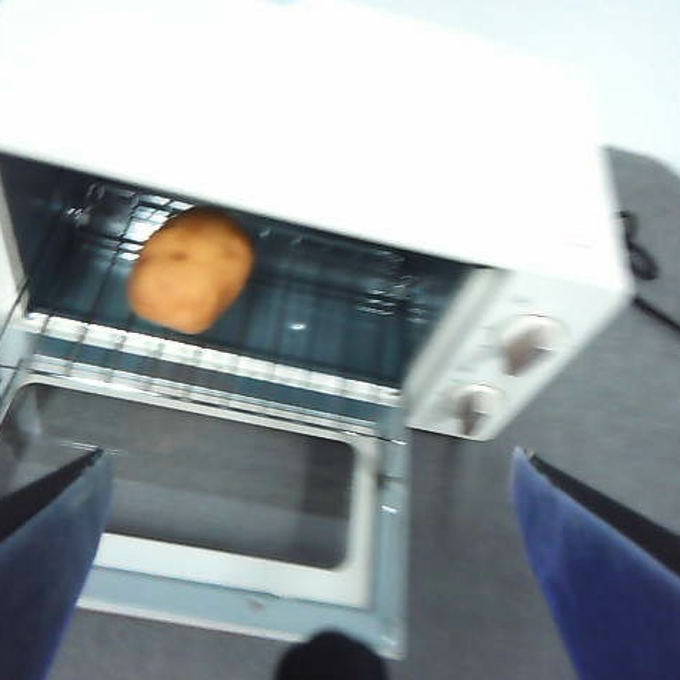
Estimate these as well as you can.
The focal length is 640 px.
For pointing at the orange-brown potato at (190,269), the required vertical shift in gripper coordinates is down.
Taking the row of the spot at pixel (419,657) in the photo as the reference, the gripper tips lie above it.
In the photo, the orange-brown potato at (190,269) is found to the left of the gripper.
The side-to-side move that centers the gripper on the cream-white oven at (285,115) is 21 mm left.
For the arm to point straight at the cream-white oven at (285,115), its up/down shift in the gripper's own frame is 60 mm up.
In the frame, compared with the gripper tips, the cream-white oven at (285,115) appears higher.
